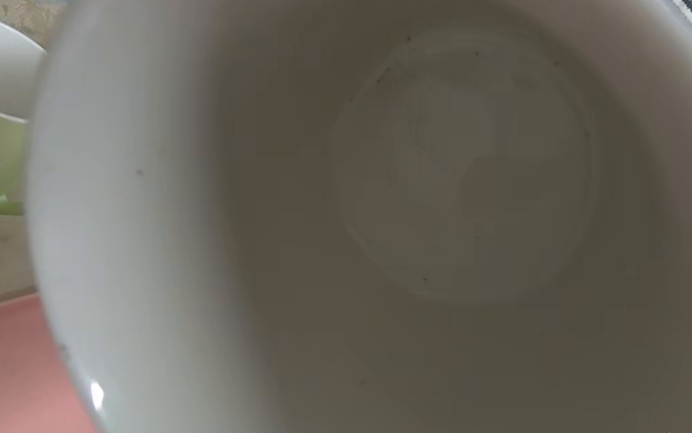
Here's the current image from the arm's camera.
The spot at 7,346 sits 289 millimetres from the camera.
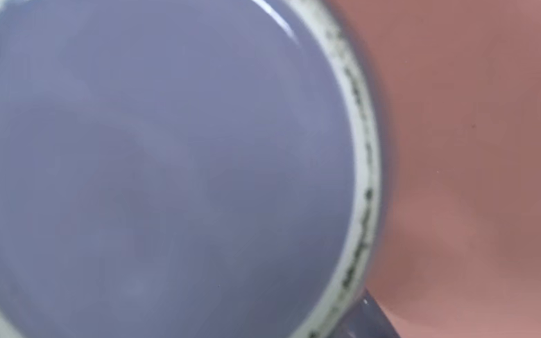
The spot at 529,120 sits 143 millimetres from the camera.
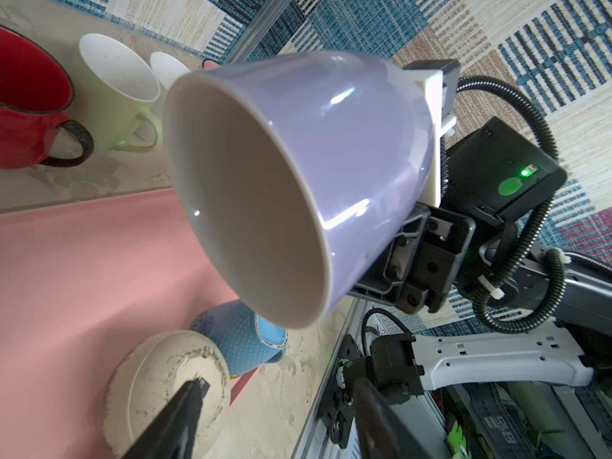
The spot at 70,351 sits 206 millimetres from the camera.
